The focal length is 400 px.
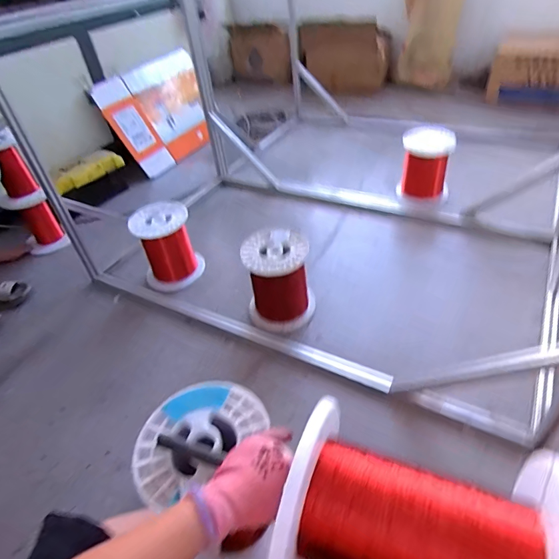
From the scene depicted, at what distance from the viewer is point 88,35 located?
1.76 metres

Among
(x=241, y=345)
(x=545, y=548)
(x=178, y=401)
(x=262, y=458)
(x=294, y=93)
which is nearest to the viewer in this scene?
(x=545, y=548)

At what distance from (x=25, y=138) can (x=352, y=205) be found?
1.18 metres

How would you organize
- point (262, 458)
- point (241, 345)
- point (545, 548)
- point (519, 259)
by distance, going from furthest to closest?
point (519, 259)
point (241, 345)
point (262, 458)
point (545, 548)

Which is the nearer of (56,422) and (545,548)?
(545,548)

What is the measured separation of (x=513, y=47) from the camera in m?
2.09

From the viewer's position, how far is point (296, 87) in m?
2.26

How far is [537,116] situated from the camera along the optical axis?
7.158 ft

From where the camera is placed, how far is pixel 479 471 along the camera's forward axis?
34.84 inches

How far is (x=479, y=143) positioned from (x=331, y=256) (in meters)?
1.24

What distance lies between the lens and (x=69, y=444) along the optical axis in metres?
0.99

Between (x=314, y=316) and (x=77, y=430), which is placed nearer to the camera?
(x=77, y=430)

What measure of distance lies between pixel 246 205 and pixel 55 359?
0.92m

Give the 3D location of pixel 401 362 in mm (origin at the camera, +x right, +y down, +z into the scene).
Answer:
(342, 234, 1123)

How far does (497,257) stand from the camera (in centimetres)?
141.9

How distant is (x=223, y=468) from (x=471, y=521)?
9.56 inches

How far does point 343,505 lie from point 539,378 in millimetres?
800

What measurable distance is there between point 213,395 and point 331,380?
1.742 feet

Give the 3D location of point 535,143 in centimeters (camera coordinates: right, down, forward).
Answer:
(126.9, -67.7, 198.0)

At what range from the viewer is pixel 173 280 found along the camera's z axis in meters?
1.37

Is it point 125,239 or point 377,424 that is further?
point 125,239

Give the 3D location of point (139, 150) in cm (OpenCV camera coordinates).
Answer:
(-68.7, -63.4, 196.1)

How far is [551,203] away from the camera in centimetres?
140.3
